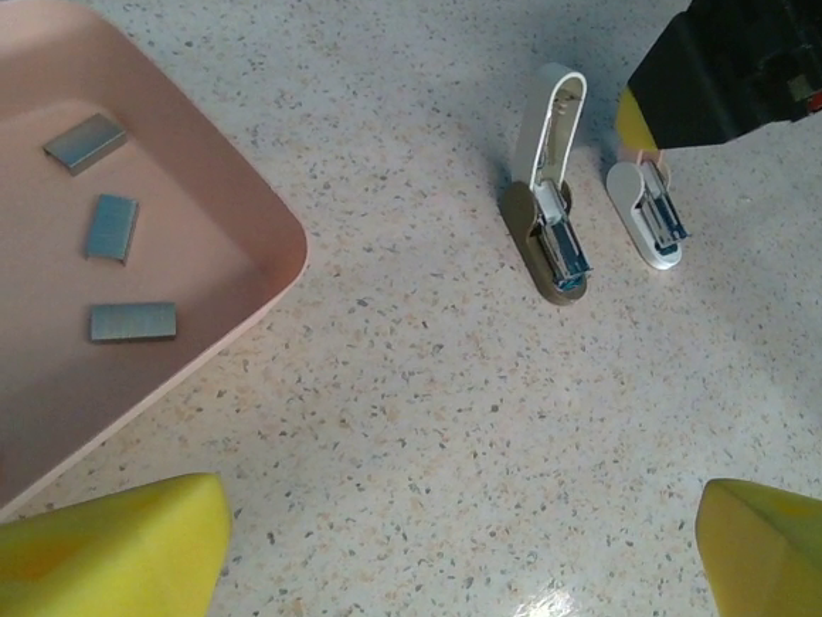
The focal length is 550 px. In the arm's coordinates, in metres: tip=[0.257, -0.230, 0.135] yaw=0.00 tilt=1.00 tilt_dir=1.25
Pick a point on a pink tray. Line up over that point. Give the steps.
Pink tray: pixel (214, 248)
Going straight down, the gripper lands at: (308, 537)
Error right in the picture ≈ -0.050 m
Error up in the picture ≈ 0.104 m
Picture right, in the arm's axes = (cos(yaw), sin(yaw)) = (cos(0.00), sin(0.00)) = (1.000, 0.000)
Picture up, in the arm's axes = (-sin(yaw), cos(yaw)) = (0.000, 1.000)
Move = error right × picture right + error up × picture up = -0.050 × (1.000, 0.000) + 0.104 × (0.000, 1.000) = (-0.050, 0.104) m
Target = tip + move = (0.257, -0.230) + (-0.050, 0.104) = (0.207, -0.126) m
Length of the move = √((-0.050)² + 0.104²) = 0.115 m
Lined up before the move (within 0.02 m)? 0.115 ≥ 0.02, so no
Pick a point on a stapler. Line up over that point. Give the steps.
Stapler: pixel (552, 206)
Going straight down, the gripper lands at: (308, 537)
Error right in the picture ≈ 0.095 m
Error up in the picture ≈ 0.153 m
Picture right, in the arm's axes = (cos(yaw), sin(yaw)) = (cos(0.00), sin(0.00)) = (1.000, 0.000)
Picture up, in the arm's axes = (-sin(yaw), cos(yaw)) = (0.000, 1.000)
Move = error right × picture right + error up × picture up = 0.095 × (1.000, 0.000) + 0.153 × (0.000, 1.000) = (0.095, 0.153) m
Target = tip + move = (0.257, -0.230) + (0.095, 0.153) = (0.352, -0.077) m
Length of the move = √(0.095² + 0.153²) = 0.180 m
Lined up before the move (within 0.02 m)? 0.180 ≥ 0.02, so no
